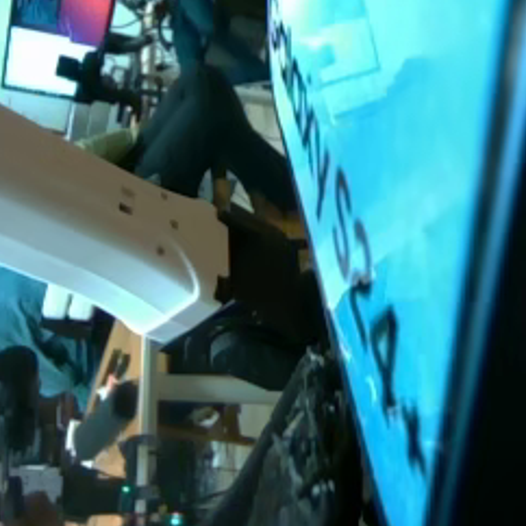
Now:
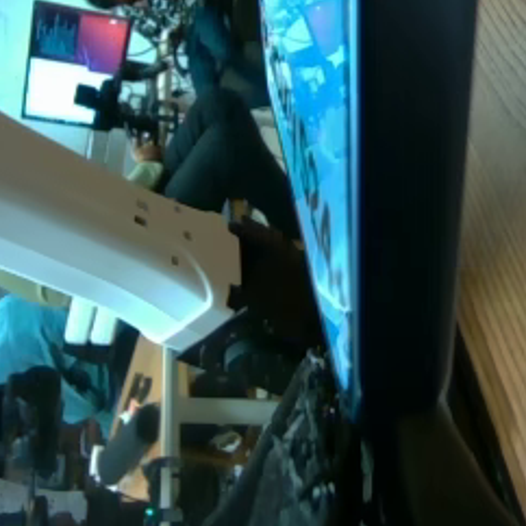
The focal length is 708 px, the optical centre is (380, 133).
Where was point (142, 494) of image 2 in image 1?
[118, 471]
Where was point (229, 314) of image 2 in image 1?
[216, 306]
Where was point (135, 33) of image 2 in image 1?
[120, 5]
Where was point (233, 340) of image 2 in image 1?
[220, 331]
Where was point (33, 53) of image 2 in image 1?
[14, 22]
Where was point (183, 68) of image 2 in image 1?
[168, 42]
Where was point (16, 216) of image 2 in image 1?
out of view
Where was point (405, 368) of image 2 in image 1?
on the gripper
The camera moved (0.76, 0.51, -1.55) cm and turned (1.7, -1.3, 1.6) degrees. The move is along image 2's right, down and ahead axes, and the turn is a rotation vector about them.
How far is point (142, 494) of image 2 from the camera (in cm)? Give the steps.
In image 1: (118, 471)
Lens distortion: small
Corrected for the turn = (118, 471) rotated by (-1.7, 1.3, -1.6) degrees = (142, 501)
Shift in y = 501 - 494 = 7 px, too small to triangulate
Depth ≈ 149.6 cm
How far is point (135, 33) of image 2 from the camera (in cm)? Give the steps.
In image 1: (120, 5)
Lens distortion: small
Corrected for the turn = (120, 5) rotated by (-1.7, 1.3, -1.6) degrees = (136, 34)
Shift in x = 136 - 135 = 1 px, too small to triangulate
Depth ≈ 291.1 cm
